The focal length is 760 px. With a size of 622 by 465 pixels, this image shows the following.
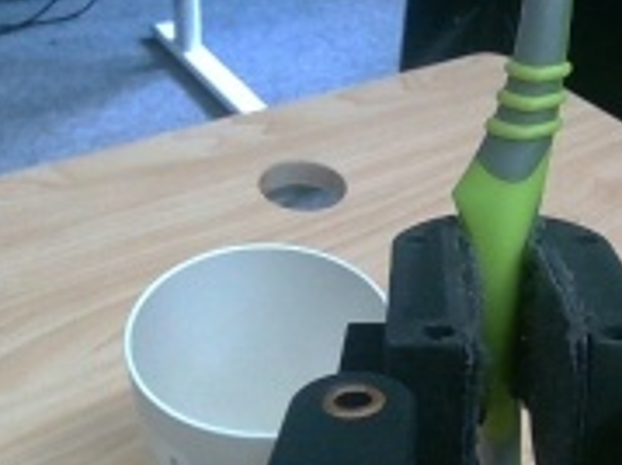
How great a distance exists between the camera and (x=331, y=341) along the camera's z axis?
0.255 meters

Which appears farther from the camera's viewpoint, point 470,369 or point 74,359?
point 74,359

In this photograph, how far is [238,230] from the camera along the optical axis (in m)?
0.408

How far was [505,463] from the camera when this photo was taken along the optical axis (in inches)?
3.94

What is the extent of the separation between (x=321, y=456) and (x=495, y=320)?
0.043 m

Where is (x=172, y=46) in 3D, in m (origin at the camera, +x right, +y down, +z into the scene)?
(-0.325, -0.447, 1.907)

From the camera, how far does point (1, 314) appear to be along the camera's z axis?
1.155ft

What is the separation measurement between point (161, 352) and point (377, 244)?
0.621ft

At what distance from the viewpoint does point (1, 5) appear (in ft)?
6.798

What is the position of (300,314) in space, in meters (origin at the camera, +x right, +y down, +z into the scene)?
(-0.003, 0.027, 0.255)

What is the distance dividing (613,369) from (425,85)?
1.649 ft

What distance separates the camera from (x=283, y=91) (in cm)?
183.9

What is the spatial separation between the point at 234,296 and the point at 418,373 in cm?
17.7

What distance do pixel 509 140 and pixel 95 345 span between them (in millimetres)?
278

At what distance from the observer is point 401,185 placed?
0.450 meters

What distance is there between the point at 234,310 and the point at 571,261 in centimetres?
17.4

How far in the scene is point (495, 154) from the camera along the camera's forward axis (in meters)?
0.097

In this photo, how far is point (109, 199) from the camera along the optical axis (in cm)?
42.5

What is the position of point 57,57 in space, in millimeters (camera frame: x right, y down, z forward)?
(-577, -406, 1873)

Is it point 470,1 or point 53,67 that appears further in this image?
point 53,67

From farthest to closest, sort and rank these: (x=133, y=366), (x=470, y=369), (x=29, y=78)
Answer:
1. (x=29, y=78)
2. (x=133, y=366)
3. (x=470, y=369)

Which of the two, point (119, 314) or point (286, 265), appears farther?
point (119, 314)

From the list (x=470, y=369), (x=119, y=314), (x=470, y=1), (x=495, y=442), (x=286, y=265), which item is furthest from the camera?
(x=470, y=1)
